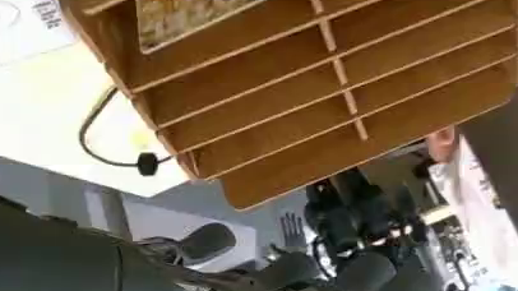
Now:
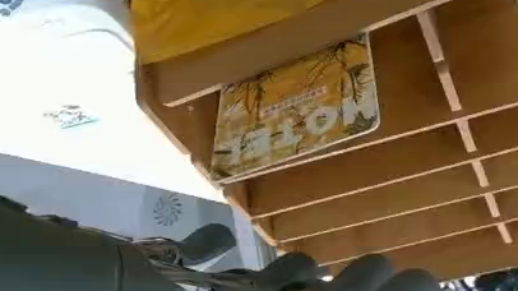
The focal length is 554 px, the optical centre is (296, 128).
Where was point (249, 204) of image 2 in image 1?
[153, 113]
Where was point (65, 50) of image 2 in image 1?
out of view
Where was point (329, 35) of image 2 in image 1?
out of view
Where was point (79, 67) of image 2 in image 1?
out of view
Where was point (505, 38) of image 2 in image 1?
out of view
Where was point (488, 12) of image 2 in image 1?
out of view
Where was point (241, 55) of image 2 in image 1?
out of view
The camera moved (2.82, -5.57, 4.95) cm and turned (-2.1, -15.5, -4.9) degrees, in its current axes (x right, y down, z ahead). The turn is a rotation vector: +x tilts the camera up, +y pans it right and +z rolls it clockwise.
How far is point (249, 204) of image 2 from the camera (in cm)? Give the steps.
Same point in image 1: (153, 113)
Lens distortion: small
Corrected for the turn = (153, 113) rotated by (2.1, 15.5, 4.9) degrees = (308, 88)
Parallax in y = 88 - 204 = -116 px
Pixels from centre = 88 - 128 = -40 px
Depth = (focal length * move down - pixels from centre * move ahead) / parallax = (554 * (-5.57) - (-40) * 4.95) / (-116) = (-3085.78 - (-198)) / (-116) = -2887.78 / (-116) = 24.9 cm
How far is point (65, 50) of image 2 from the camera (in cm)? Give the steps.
Same point in image 1: out of view, so can't triangulate
Depth ~ 22.6 cm
